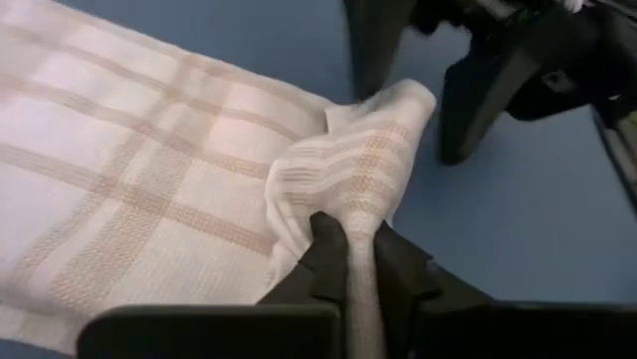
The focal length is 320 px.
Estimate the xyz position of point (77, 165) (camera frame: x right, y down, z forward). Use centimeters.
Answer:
(-10.2, -0.7, 13.3)

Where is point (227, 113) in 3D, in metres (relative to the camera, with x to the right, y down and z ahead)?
(-0.048, -0.036, 0.164)

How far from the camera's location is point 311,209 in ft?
0.41

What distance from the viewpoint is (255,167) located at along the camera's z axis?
5.98 inches

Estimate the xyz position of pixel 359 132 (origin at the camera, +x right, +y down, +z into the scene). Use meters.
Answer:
(0.016, -0.021, 0.131)

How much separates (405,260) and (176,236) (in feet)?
0.31

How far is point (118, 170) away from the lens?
13.6 centimetres

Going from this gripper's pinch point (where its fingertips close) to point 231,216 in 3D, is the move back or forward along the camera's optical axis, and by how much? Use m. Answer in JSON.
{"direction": "forward", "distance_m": 0.028}

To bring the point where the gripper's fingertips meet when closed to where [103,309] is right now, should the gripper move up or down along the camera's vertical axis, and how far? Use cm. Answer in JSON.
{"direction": "down", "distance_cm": 2.4}

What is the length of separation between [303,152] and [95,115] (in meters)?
0.10

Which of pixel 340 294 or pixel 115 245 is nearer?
pixel 340 294

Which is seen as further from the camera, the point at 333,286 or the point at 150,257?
the point at 150,257

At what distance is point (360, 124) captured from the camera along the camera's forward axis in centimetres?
13.5

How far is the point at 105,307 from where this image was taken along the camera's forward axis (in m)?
0.11

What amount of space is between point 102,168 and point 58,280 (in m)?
0.05

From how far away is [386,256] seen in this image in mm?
78

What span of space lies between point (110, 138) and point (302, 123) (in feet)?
0.29

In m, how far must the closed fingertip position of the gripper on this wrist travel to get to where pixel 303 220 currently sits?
0.02

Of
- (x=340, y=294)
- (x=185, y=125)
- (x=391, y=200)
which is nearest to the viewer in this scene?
(x=340, y=294)

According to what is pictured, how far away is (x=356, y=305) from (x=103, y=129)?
0.14m

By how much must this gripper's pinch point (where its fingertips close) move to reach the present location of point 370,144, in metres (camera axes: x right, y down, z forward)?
(0.009, -0.034, 0.014)

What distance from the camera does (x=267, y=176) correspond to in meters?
0.15

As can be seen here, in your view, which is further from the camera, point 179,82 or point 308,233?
point 179,82

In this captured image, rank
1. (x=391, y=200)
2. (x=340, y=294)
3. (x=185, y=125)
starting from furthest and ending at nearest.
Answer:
(x=185, y=125) > (x=391, y=200) > (x=340, y=294)

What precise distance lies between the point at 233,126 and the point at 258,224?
0.179 ft

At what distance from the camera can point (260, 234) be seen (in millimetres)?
136

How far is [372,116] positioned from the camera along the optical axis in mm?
137
